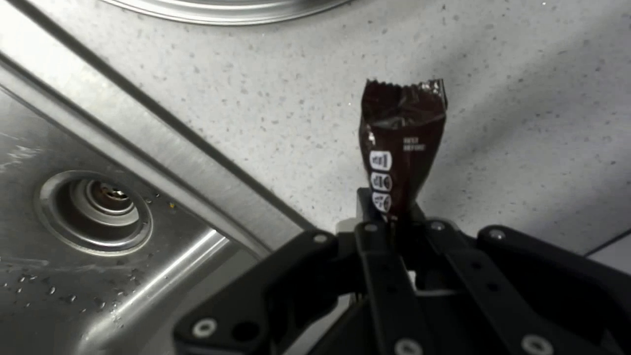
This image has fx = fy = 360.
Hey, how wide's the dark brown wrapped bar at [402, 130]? 28 mm.
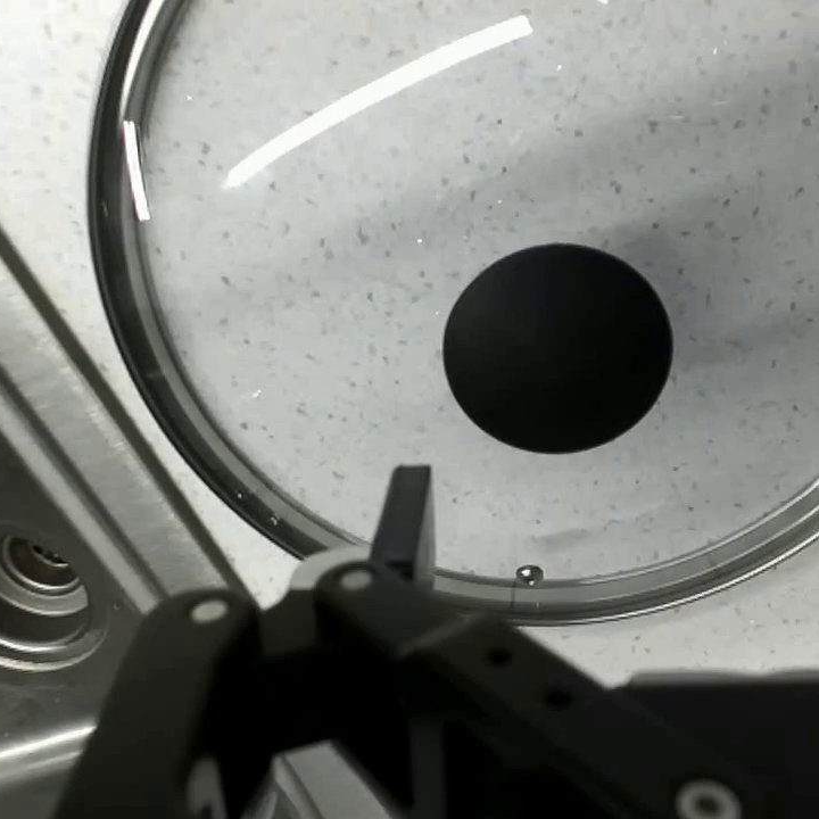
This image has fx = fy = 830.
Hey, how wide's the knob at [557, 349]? 58 mm.
